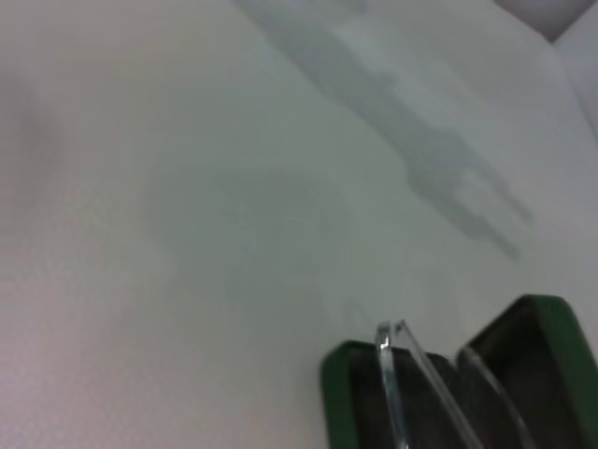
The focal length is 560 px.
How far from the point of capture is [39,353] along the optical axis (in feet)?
0.553

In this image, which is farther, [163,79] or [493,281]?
[493,281]

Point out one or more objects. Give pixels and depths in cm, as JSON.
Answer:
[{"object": "case", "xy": [542, 323], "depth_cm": 19.2}]

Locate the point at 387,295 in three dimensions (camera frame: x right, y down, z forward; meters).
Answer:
(0.039, 0.033, 0.267)

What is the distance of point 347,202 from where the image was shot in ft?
0.944

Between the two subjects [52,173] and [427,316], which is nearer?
[52,173]

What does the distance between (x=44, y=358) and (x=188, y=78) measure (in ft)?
0.497

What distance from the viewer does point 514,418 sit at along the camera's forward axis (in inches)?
7.97

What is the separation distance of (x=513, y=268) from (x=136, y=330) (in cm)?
23.7

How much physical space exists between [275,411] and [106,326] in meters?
0.065

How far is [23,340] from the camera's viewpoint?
168 mm

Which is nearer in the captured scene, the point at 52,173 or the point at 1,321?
the point at 1,321

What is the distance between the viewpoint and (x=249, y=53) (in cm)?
31.2

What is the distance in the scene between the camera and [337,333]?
237mm

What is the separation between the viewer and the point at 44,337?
0.563 feet

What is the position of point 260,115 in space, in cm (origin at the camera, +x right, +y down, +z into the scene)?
(-2.3, -5.6, 28.7)

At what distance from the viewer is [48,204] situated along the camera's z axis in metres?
0.195

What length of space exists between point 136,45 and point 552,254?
0.936ft
